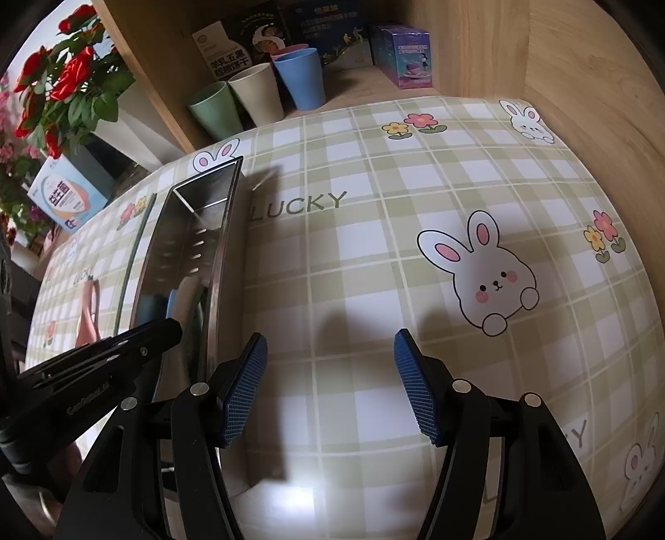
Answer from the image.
<question>What distance separates the surface at [181, 318] from the camera, in centimeters?</question>
<answer>16.5</answer>
<question>farther from camera: the surface at [290, 432] or the surface at [190, 330]?</question>
<answer>surface at [190, 330]</answer>
<question>closer to camera: the surface at [481, 175] or the surface at [373, 96]?</question>
<answer>surface at [481, 175]</answer>
